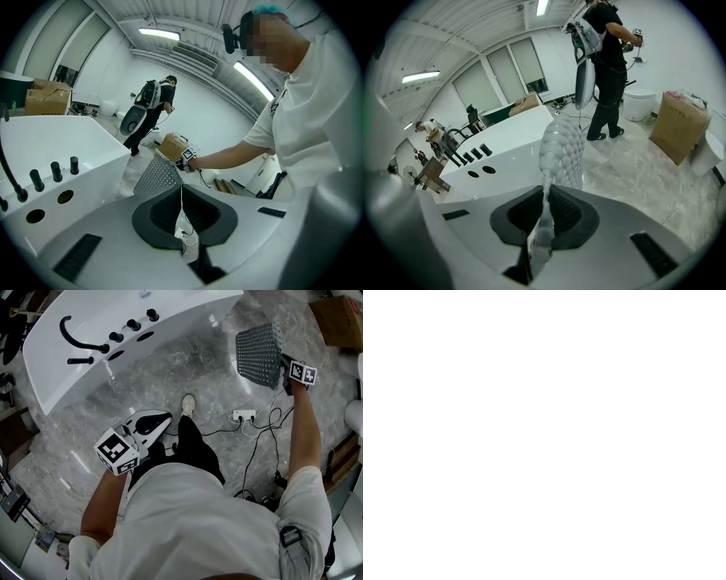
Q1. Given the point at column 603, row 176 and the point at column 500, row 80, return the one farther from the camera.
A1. point at column 500, row 80

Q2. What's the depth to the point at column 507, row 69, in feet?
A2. 7.5

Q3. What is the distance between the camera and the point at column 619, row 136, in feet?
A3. 3.2

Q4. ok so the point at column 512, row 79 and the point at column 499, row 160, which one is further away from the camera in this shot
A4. point at column 512, row 79

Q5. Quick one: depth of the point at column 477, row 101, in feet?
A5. 8.6

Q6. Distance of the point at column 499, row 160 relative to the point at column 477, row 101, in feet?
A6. 12.0

